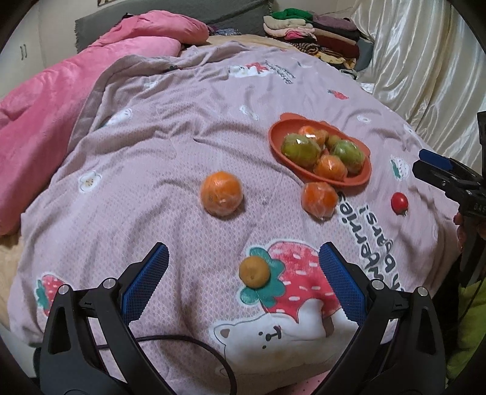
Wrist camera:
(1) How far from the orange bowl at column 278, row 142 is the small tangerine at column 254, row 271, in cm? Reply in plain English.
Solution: The orange bowl at column 278, row 142 lies at a distance from the small tangerine at column 254, row 271 of about 17.4 centimeters.
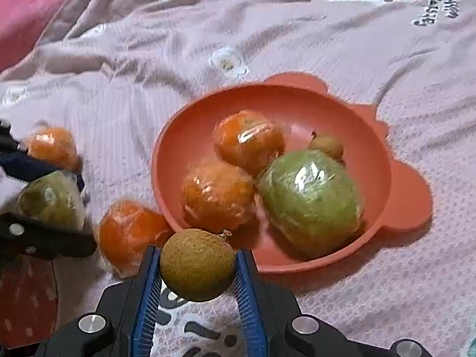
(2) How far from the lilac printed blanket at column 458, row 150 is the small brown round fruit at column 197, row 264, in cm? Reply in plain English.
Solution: The lilac printed blanket at column 458, row 150 lies at a distance from the small brown round fruit at column 197, row 264 of about 18.1 centimeters.
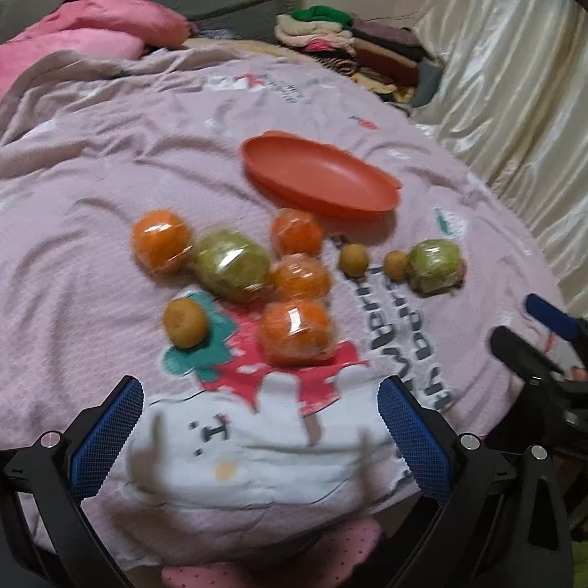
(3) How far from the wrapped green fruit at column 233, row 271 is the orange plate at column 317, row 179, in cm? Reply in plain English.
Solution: The wrapped green fruit at column 233, row 271 lies at a distance from the orange plate at column 317, row 179 of about 16.7 centimeters.
